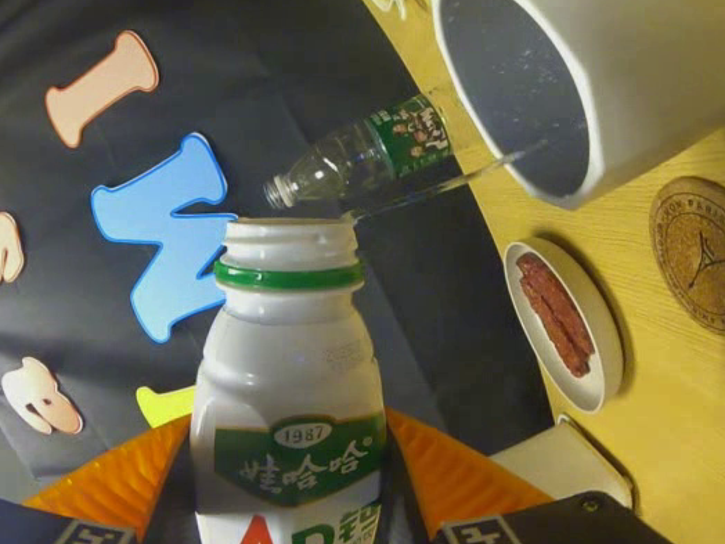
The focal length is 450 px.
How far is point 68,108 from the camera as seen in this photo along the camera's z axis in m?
0.779

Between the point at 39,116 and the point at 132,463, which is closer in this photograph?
the point at 132,463

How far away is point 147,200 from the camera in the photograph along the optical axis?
79.4 cm

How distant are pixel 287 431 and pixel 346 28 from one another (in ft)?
2.692

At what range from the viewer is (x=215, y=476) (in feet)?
0.331

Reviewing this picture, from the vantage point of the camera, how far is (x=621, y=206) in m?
0.223

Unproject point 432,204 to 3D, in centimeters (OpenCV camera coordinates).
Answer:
(11.6, -12.4, 72.8)

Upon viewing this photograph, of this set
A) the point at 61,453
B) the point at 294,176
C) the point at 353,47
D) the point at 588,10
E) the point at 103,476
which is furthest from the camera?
the point at 61,453

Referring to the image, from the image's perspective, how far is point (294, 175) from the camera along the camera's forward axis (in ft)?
1.194

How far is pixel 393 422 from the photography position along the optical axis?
13.1 centimetres

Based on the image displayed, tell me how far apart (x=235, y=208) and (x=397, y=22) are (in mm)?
469

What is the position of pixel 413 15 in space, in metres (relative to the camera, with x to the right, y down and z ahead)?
(0.063, -0.297, 0.396)

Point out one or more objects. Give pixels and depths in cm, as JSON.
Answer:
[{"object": "bottle", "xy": [285, 439], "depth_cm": 9.7}]

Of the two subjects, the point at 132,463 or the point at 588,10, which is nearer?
the point at 588,10

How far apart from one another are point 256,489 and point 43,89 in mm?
1111

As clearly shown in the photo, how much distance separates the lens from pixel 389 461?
11.8 cm

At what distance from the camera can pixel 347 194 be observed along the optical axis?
14.54 inches

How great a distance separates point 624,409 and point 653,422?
5.4cm
